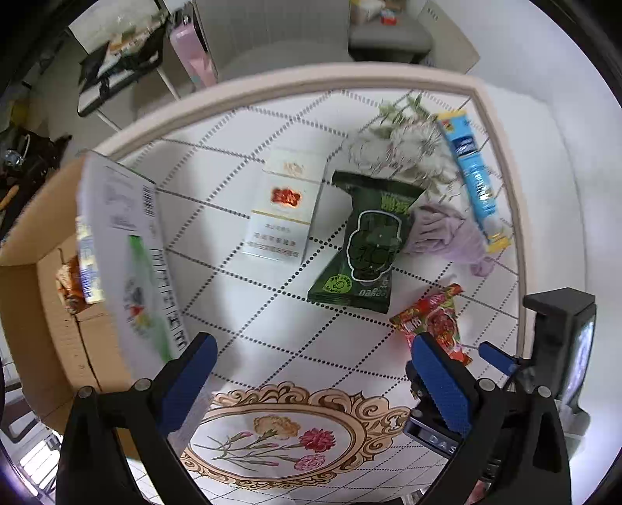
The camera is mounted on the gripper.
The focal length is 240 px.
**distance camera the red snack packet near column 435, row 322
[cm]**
20.5

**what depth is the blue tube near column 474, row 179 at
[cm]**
20.6

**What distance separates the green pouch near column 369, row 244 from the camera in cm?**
17.5

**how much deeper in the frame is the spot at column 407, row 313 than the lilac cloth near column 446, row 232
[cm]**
2.9

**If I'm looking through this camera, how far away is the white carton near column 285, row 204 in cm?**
21.2

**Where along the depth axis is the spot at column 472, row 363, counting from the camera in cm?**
23.8

